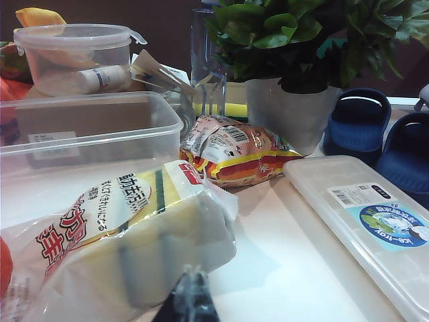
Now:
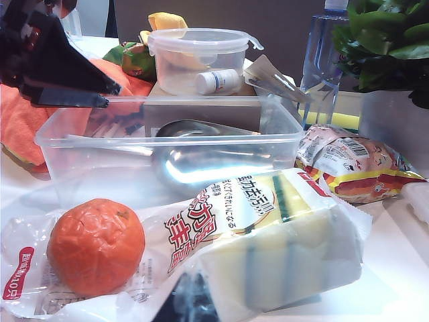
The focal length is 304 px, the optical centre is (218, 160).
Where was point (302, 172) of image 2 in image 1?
[184, 163]
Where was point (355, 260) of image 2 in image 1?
[227, 239]
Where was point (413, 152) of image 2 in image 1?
[292, 132]
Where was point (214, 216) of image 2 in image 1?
[85, 221]
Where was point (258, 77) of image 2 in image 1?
[146, 72]
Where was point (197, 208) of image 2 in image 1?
[69, 215]
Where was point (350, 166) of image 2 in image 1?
[231, 152]
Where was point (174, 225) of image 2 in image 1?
[46, 238]
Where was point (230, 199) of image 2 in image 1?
[105, 201]
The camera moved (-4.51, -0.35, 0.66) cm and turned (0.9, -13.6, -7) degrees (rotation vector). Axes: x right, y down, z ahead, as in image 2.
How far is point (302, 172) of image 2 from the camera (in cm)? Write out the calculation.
In image 1: (184, 163)
Lens distortion: small
With the camera's turn undone = (184, 163) rotated by (-0.9, 13.6, 7) degrees = (256, 168)
Shift in x = 256 - 302 = -46 px
Pixels from centre = 256 - 218 = 38 px
Depth = (focal length * move right - pixels from centre * move ahead) / shift = (304 * (-4.51) - 38 * 0.66) / (-46) = (-1371.04 - 25.08) / (-46) = -1396.12 / (-46) = 30.4 cm
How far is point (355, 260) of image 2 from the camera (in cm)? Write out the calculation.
In image 1: (227, 239)
Lens distortion: small
With the camera's turn undone = (227, 239) rotated by (-0.9, 13.6, 7) degrees = (291, 252)
Shift in x = 291 - 355 = -64 px
Pixels from centre = 291 - 218 = 73 px
Depth = (focal length * move right - pixels from centre * move ahead) / shift = (304 * (-4.51) - 73 * 0.66) / (-64) = (-1371.04 - 48.18) / (-64) = -1419.22 / (-64) = 22.2 cm
